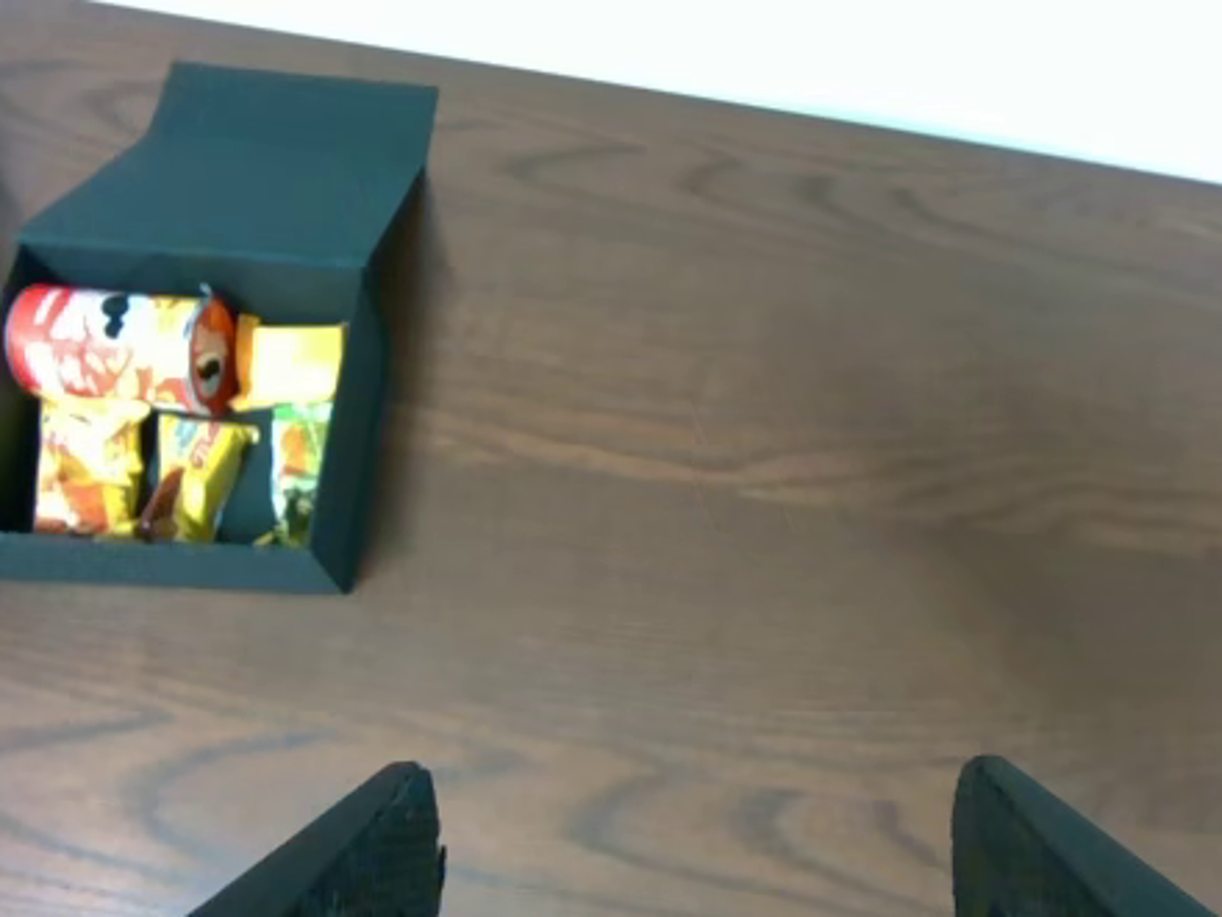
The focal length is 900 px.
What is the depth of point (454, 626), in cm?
53.3
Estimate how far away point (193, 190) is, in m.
0.585
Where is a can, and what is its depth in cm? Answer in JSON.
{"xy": [101, 345], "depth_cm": 50.3}
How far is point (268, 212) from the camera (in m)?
0.572
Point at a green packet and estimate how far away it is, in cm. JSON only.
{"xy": [298, 418], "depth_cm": 55.1}
